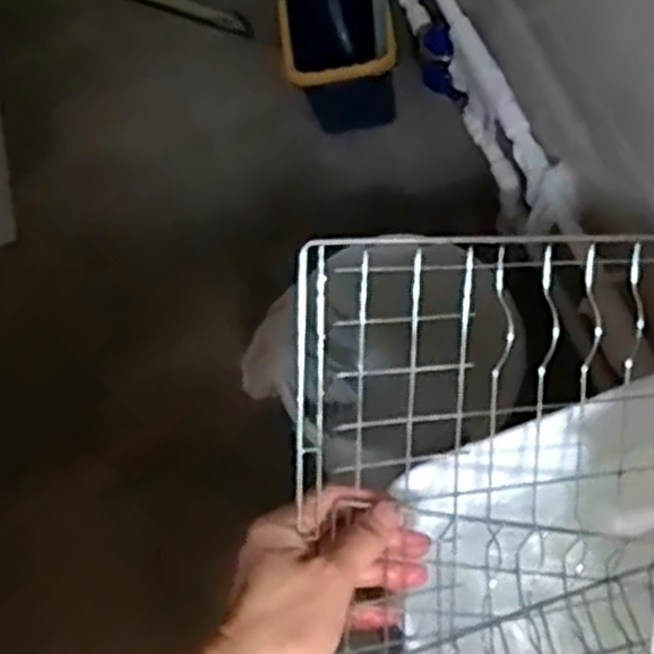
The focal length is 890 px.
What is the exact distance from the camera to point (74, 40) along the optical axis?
1.820m

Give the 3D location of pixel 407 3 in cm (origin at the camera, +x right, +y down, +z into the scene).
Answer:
(13.4, -54.0, 144.6)

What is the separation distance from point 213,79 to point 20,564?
3.053ft

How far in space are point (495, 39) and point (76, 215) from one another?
2.703 ft

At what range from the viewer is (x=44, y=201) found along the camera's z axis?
1690 millimetres

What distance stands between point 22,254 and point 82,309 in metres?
0.145

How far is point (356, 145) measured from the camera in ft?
5.449

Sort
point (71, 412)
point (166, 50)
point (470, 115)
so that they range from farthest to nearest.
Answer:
point (166, 50)
point (71, 412)
point (470, 115)

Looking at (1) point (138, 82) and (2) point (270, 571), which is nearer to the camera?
(2) point (270, 571)

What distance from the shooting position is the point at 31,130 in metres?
1.765

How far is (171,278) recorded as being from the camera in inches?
64.54

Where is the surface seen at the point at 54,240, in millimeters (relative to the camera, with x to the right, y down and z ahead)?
(-476, -157, 1642)

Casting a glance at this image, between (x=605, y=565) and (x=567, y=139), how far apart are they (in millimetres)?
752

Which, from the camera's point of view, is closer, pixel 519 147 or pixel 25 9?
pixel 519 147

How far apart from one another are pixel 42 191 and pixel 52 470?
0.503 metres

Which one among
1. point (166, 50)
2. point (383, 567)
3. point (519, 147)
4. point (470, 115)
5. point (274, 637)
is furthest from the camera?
point (166, 50)

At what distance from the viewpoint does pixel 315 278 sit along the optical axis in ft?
1.419

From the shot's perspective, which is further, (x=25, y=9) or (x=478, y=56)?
(x=25, y=9)

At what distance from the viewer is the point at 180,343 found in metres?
1.630

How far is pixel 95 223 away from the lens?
1.652 metres

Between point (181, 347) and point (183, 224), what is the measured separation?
0.733ft

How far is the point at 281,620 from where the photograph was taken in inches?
16.54

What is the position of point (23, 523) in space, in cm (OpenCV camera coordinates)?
(-50.0, 32.3, 159.4)
